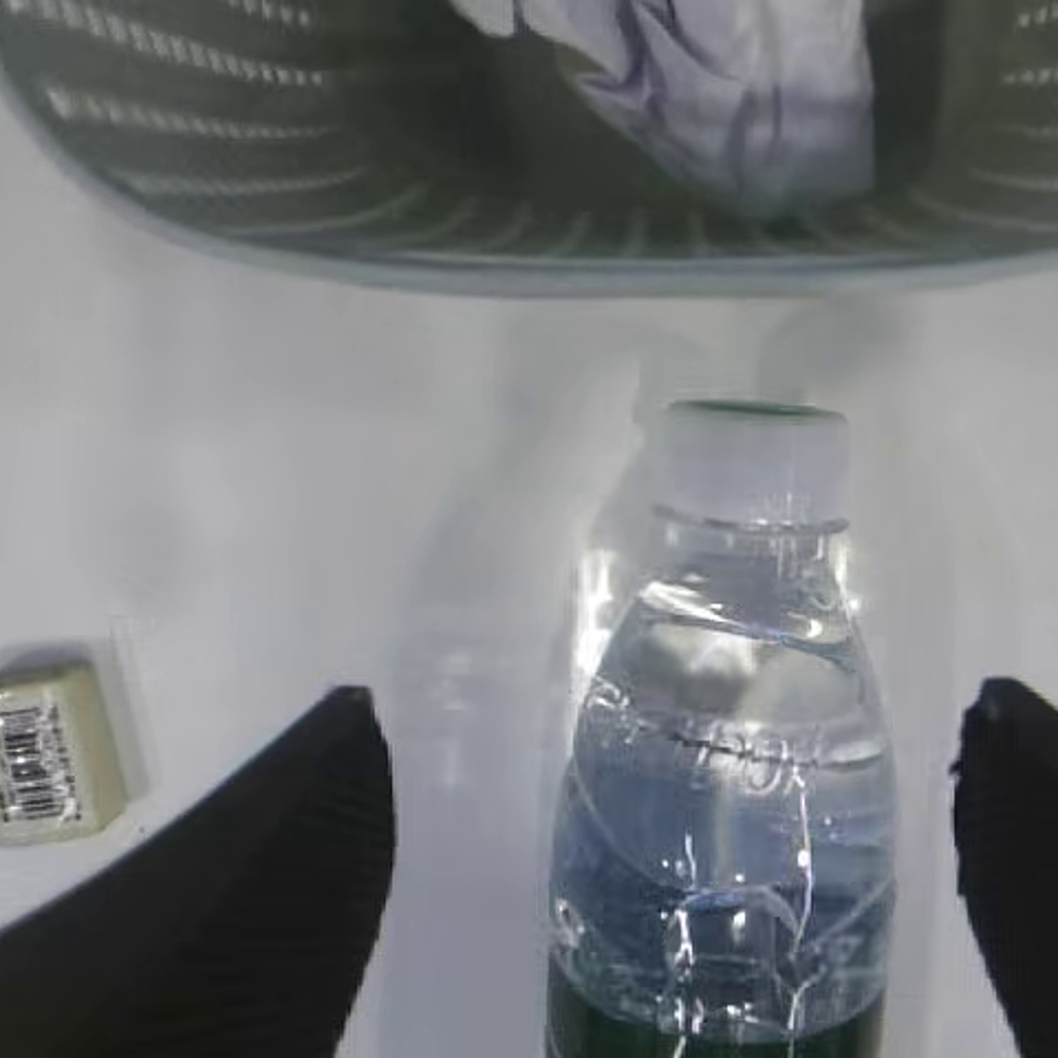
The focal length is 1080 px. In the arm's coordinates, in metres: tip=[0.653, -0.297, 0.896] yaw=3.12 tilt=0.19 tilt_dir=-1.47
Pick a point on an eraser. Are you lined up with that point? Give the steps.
Eraser: pixel (47, 752)
Going straight down, the gripper lands at: (669, 557)
Gap right in the image ≈ -0.118 m
Gap up in the image ≈ -0.046 m
Image right, in the arm's axes = (cos(yaw), sin(yaw)) = (cos(3.12), sin(3.12)) = (-1.000, 0.022)
Image up, in the arm's axes = (-sin(yaw), cos(yaw)) = (-0.022, -1.000)
Move = gap right × image right + gap up × image up = -0.118 × (-1.000, 0.022) + (-0.046) × (-0.022, -1.000) = (0.119, 0.043) m
Target = tip + move = (0.653, -0.297) + (0.119, 0.043) = (0.772, -0.254) m
Length of the move = √(0.119² + 0.043²) = 0.127 m
Lined up (within 0.02 m)? 0.127 ≥ 0.02, so no
